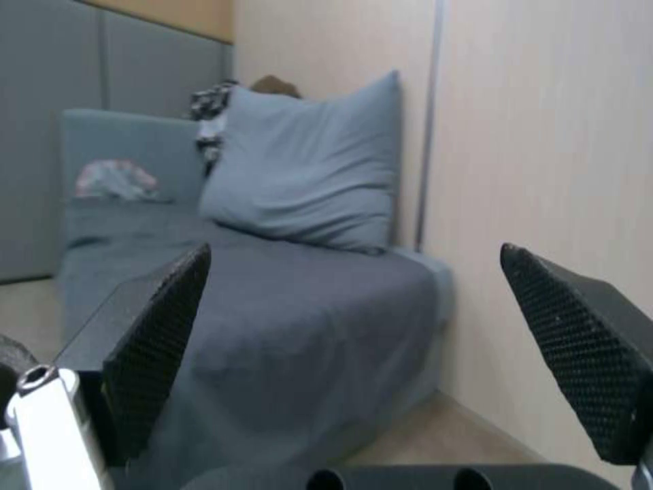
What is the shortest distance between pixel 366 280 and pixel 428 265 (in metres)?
0.232

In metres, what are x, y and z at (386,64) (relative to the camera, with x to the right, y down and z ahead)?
(0.178, -0.416, 1.004)

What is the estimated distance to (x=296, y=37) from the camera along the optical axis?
4.341 ft

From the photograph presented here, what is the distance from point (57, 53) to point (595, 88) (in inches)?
69.56

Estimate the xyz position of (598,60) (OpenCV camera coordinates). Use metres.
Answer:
(0.515, -0.266, 0.628)

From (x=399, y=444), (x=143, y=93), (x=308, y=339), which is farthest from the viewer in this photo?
(x=143, y=93)

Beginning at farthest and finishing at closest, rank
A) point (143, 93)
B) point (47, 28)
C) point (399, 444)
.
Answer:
point (143, 93) > point (47, 28) > point (399, 444)

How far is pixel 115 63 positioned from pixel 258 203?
1.013 meters

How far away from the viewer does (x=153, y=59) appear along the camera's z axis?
154.7 centimetres

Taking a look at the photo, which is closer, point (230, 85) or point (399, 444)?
point (399, 444)

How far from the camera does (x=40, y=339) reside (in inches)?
40.96

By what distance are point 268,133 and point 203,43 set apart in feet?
2.947

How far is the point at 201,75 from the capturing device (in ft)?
5.612

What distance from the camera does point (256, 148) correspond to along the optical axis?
42.49 inches

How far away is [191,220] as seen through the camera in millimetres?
1061

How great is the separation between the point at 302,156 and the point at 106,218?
1.962 feet

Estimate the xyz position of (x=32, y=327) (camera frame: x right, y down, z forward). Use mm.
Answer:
(-983, 198, 1100)

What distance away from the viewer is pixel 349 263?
82.0 cm

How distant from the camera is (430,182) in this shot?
93.6 centimetres

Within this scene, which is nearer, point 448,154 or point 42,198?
point 448,154

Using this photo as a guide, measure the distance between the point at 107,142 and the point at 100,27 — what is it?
0.370 meters

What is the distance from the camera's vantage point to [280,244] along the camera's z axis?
2.979 ft

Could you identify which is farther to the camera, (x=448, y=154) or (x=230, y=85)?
(x=230, y=85)
